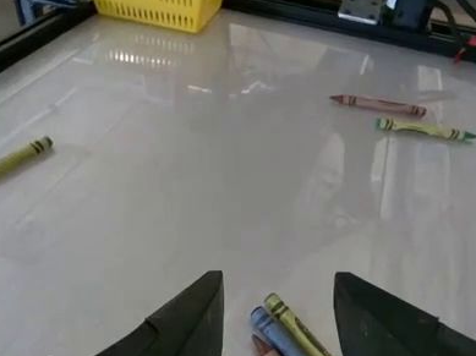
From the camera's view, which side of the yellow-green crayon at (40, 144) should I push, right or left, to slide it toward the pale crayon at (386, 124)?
left
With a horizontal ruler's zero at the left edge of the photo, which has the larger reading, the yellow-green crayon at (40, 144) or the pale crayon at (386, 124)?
the pale crayon
